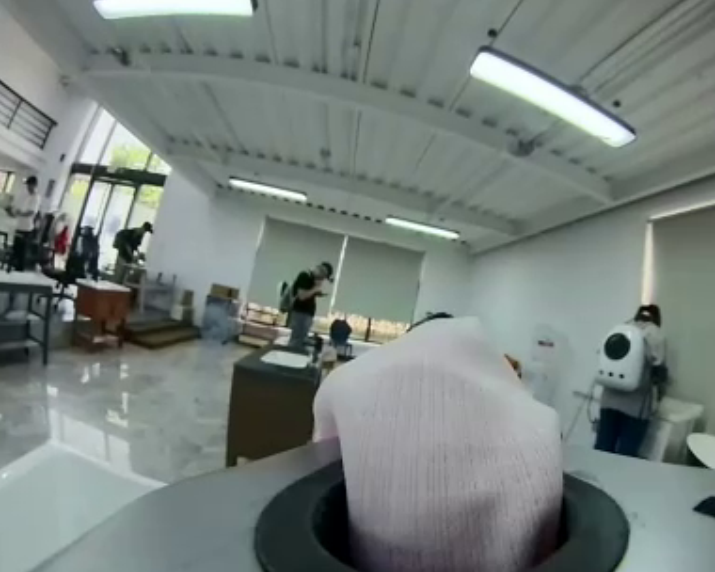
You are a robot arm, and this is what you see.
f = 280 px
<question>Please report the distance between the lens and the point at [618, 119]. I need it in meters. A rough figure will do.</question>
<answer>Around 1.12 meters.</answer>
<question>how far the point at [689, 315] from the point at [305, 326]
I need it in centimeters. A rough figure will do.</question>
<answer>Around 418 centimeters.</answer>
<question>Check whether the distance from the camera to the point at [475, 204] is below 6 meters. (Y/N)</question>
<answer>Y.</answer>
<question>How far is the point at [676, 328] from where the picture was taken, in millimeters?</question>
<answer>Around 1513 millimeters.</answer>
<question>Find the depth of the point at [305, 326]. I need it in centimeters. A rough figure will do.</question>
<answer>Around 375 centimeters.</answer>
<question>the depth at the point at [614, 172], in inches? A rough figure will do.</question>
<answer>Around 77 inches.</answer>
